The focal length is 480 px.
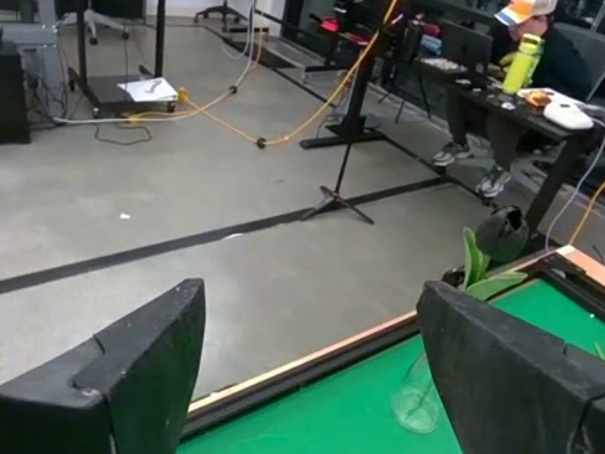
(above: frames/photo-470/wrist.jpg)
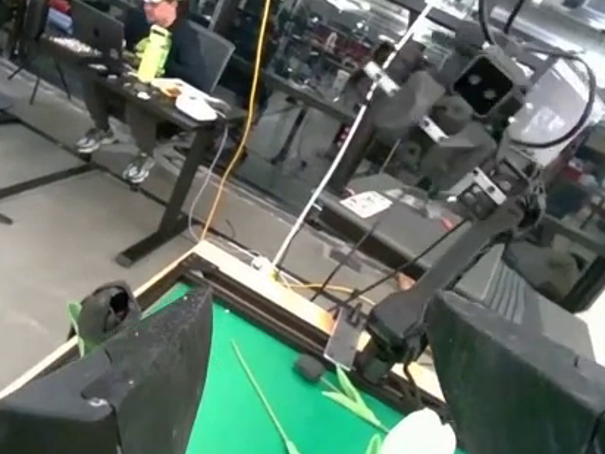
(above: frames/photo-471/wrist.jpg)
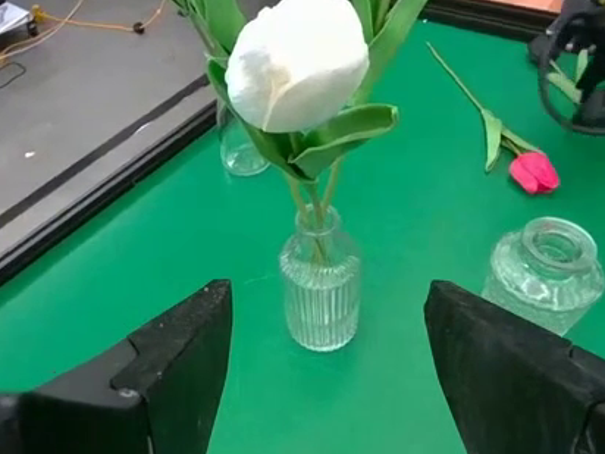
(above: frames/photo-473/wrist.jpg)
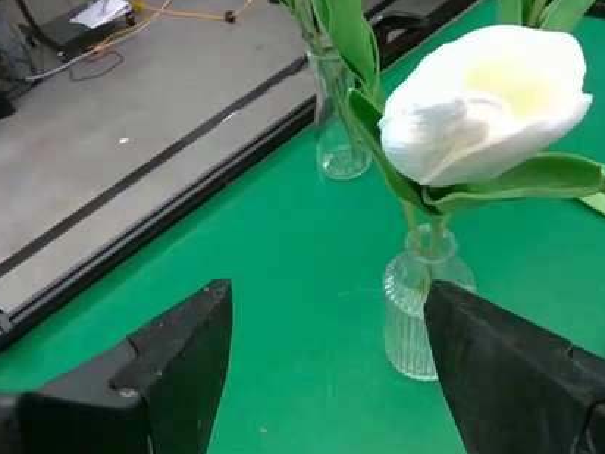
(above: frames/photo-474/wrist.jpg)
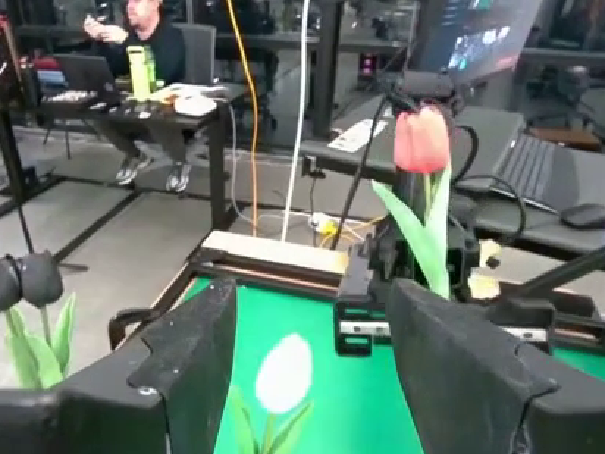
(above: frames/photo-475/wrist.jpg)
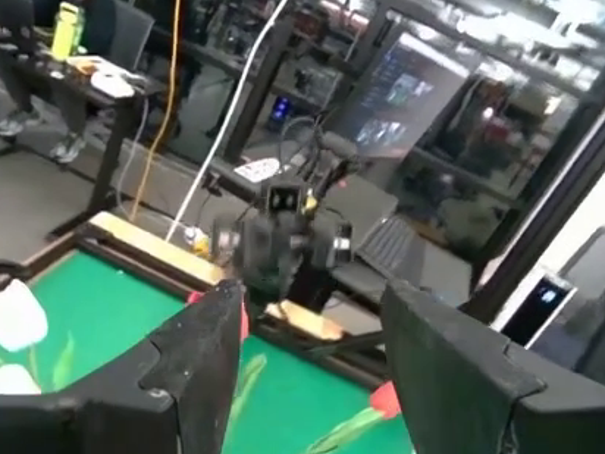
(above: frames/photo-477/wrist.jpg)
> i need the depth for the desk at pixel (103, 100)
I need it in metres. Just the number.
2.01
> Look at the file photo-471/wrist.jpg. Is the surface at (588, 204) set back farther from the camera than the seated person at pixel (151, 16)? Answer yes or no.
Yes
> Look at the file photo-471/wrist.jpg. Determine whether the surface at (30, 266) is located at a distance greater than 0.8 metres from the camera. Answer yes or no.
Yes
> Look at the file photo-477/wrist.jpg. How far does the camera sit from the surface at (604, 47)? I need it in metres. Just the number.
3.37
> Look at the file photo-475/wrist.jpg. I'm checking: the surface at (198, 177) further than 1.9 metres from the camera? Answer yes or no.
Yes
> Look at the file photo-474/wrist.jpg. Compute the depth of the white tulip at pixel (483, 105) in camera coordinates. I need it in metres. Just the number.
0.08
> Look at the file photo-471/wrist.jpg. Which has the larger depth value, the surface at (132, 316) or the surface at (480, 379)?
surface at (132, 316)
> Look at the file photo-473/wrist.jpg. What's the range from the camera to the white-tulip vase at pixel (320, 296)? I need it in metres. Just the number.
0.33
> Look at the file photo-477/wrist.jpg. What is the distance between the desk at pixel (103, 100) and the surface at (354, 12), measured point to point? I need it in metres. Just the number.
2.10
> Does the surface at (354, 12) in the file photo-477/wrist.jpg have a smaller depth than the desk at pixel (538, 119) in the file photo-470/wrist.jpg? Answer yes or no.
No
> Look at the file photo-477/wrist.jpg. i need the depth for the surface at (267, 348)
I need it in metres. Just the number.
0.90
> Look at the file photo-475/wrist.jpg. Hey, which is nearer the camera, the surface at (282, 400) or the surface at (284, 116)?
surface at (282, 400)
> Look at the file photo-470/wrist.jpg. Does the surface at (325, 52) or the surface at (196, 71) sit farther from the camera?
surface at (325, 52)
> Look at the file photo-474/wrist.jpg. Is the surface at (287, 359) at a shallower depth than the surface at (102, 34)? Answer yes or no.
Yes
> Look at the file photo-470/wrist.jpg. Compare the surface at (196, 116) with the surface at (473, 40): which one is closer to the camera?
surface at (473, 40)
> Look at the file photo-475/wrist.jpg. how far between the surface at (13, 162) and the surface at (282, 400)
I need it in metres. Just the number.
2.92
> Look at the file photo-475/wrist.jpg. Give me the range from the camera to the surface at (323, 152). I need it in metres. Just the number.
1.15
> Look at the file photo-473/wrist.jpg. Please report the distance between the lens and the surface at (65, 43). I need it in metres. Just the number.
2.73
